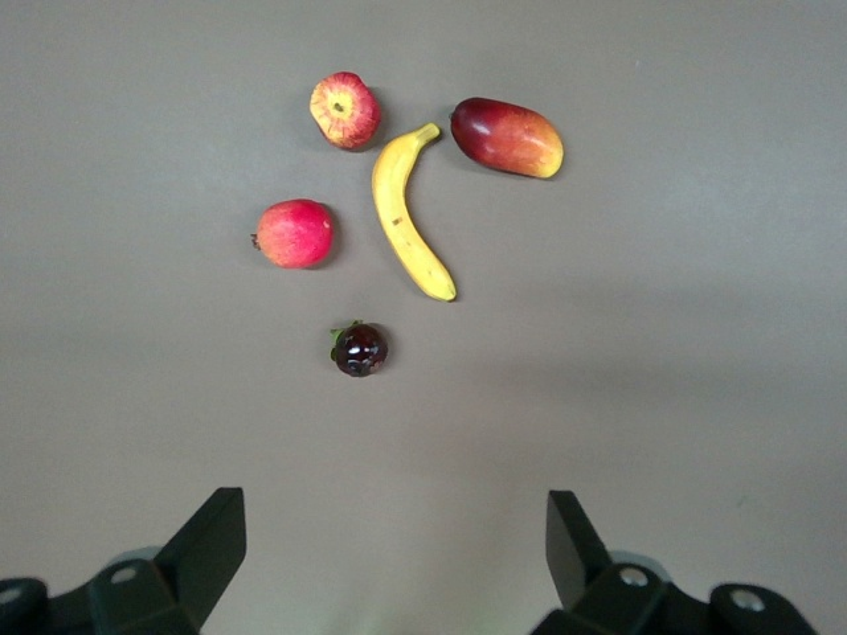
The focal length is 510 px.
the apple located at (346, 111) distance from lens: 20 inches
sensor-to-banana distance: 21 inches
